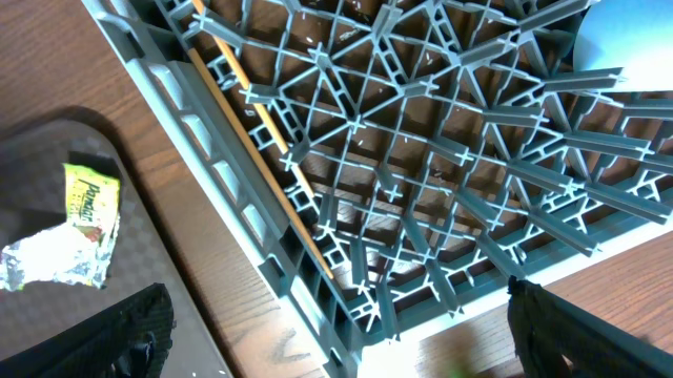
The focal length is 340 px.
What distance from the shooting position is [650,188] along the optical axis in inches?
12.07

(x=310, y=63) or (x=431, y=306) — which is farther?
(x=431, y=306)

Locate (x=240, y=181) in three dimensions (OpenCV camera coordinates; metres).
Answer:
(-0.073, -0.005, 0.267)

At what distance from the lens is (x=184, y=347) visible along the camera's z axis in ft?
1.244

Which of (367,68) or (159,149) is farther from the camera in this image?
(159,149)

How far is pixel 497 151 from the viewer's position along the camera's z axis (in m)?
0.310

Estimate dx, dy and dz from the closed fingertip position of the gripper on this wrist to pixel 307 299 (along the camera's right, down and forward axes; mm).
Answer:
(-21, 58, 186)

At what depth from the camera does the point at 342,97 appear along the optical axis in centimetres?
30.0

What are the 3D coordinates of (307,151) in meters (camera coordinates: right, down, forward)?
(-0.023, -0.032, 0.301)

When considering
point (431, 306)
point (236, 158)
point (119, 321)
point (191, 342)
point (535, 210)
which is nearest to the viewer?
point (119, 321)

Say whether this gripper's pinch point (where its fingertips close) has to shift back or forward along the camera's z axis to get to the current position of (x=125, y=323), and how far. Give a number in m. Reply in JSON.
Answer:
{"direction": "back", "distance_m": 0.018}

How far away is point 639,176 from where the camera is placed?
0.304 metres

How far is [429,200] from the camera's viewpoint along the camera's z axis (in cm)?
32.7

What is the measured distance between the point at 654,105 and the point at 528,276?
17.5 centimetres

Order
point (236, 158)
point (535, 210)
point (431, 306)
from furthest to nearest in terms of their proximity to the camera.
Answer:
point (431, 306)
point (535, 210)
point (236, 158)

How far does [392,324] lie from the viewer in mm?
307

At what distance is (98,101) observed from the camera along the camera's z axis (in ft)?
1.050

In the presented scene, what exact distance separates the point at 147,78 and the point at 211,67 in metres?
0.085

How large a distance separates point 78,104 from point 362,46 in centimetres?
27.2

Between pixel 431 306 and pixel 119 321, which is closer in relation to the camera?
pixel 119 321

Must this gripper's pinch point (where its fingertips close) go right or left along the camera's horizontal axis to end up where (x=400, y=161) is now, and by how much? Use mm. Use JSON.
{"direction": "right", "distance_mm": 62}

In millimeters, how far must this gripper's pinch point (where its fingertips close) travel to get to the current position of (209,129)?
206

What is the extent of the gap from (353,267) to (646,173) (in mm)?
275

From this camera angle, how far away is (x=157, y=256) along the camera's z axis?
35.4cm

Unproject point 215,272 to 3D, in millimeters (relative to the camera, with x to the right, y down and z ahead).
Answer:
(-125, 90, 361)

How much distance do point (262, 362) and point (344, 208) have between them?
0.689 feet

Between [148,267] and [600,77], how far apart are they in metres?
0.425
